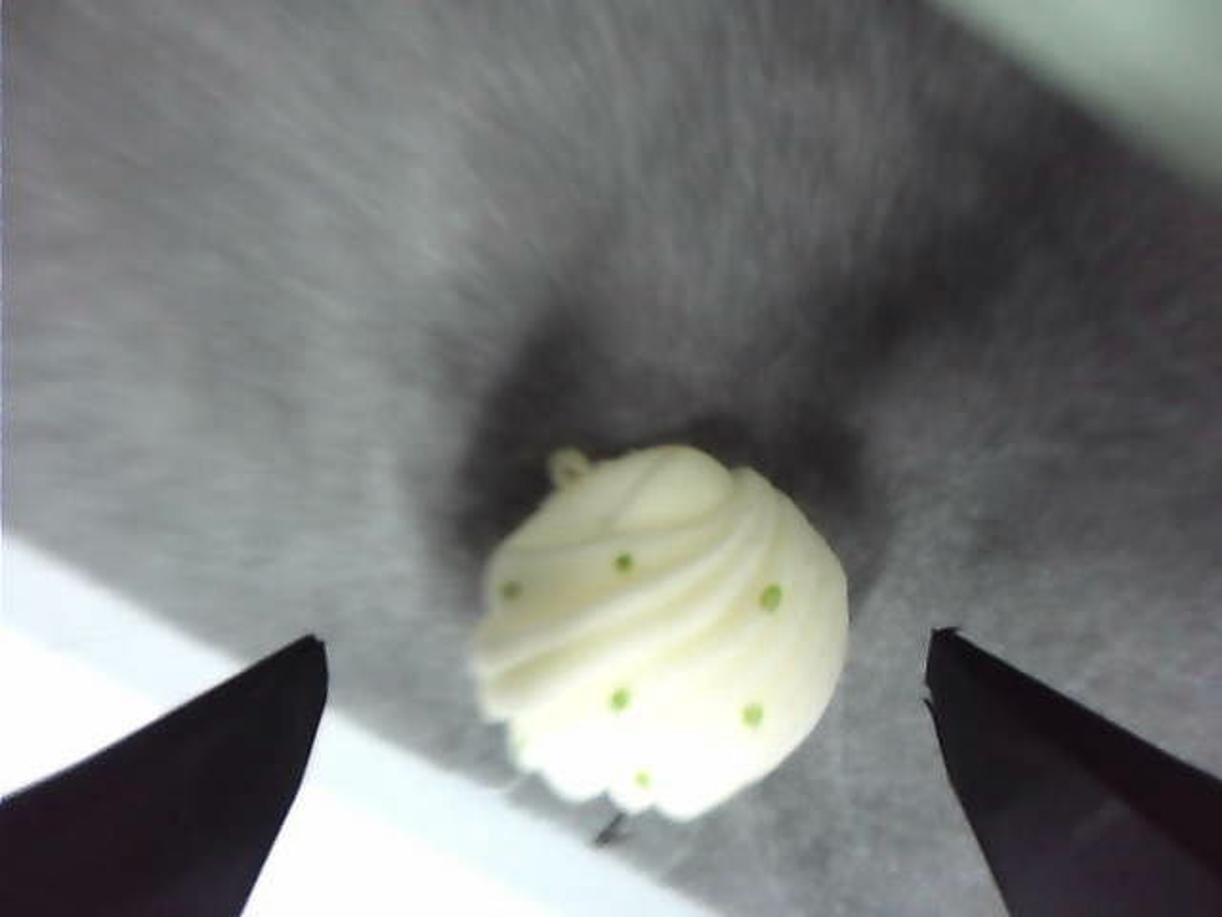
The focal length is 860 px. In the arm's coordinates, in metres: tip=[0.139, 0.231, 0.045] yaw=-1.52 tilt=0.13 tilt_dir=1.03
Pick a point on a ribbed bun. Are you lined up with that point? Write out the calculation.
Ribbed bun: at (659, 627)
Spot straight below the gripper: (633, 662)
Error right in the picture ≈ 0.004 m
Error up in the picture ≈ 0.007 m
Picture right, in the arm's axes = (cos(yaw), sin(yaw)) = (cos(-1.52), sin(-1.52)) = (0.051, -0.999)
Picture up, in the arm's axes = (-sin(yaw), cos(yaw)) = (0.999, 0.051)
Move = error right * picture right + error up * picture up = 0.004 * (0.051, -0.999) + 0.007 * (0.999, 0.051) = (0.007, -0.004) m
Goal = tip + move = (0.139, 0.231) + (0.007, -0.004) = (0.146, 0.227) m
Length of the move = sqrt(0.007^2 + (-0.004)^2) = 0.008 m
Lined up (within 0.02 m)? 0.008 < 0.02, so yes
